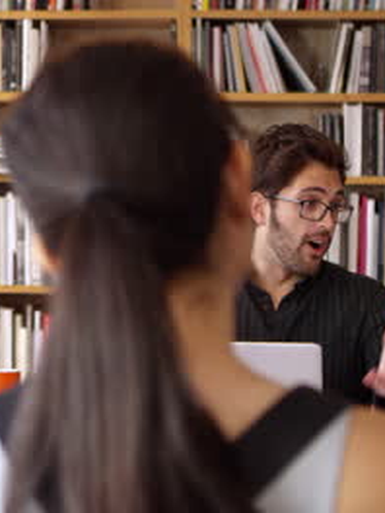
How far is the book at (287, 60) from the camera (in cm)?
387.1
